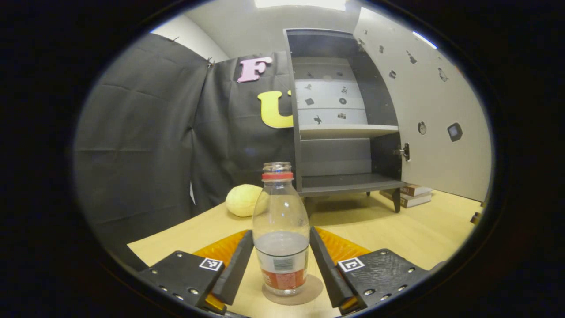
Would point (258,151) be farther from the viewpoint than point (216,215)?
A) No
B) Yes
B) Yes
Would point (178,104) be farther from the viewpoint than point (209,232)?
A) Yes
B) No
A) Yes
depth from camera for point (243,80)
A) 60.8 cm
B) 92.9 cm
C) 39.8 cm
B) 92.9 cm
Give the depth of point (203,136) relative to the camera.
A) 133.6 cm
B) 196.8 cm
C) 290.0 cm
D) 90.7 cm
D) 90.7 cm
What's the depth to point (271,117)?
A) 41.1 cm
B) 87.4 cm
B) 87.4 cm
